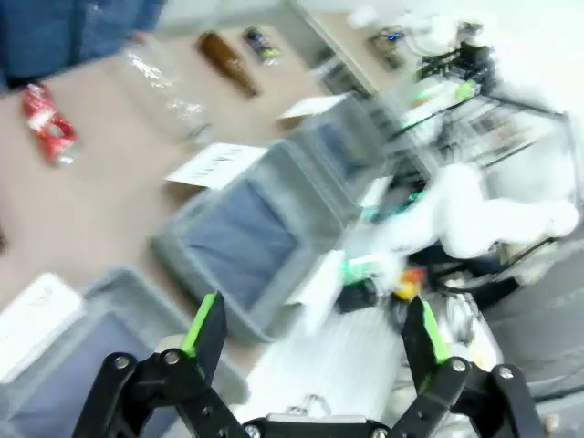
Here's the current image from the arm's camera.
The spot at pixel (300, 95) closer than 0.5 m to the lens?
No
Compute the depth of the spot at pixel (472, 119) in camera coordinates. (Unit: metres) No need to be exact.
Approx. 2.3 m
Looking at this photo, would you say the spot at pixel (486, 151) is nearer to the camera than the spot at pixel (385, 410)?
No
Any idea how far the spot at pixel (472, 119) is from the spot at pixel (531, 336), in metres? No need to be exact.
Approx. 1.9 m
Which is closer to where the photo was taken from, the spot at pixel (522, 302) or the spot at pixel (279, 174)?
The spot at pixel (279, 174)
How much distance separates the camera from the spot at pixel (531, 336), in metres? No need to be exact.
Approx. 2.1 m
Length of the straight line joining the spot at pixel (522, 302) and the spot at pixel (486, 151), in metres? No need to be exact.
Approx. 1.4 m
